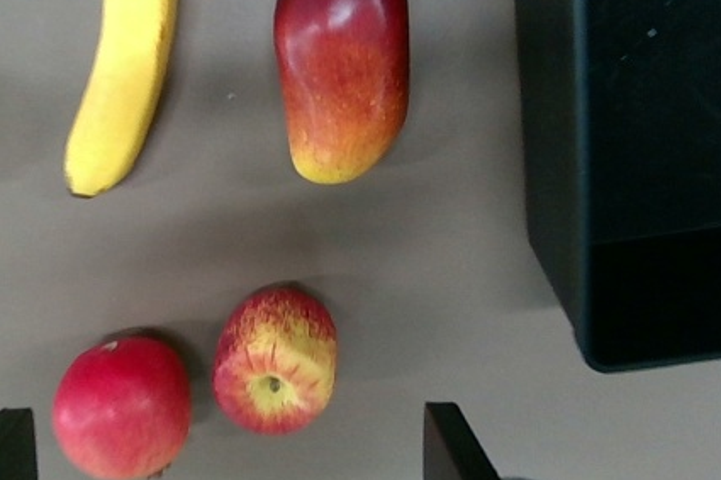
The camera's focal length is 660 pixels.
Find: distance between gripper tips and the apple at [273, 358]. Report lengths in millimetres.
Around 173 mm to the apple at [273, 358].
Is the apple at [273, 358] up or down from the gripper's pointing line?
Move the gripper down.
